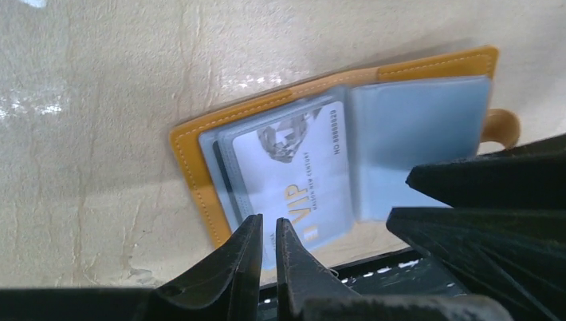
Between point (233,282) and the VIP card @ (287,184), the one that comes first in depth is point (233,282).
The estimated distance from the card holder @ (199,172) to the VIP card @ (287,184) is 0.043 m.
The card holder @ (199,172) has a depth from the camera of 0.156 m.
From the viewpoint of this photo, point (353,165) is 0.183 m away.
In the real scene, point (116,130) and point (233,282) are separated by 0.096 m, point to point.
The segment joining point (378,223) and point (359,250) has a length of 0.025 m.
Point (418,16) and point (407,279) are 0.205 m apart.
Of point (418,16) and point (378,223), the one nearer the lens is point (418,16).
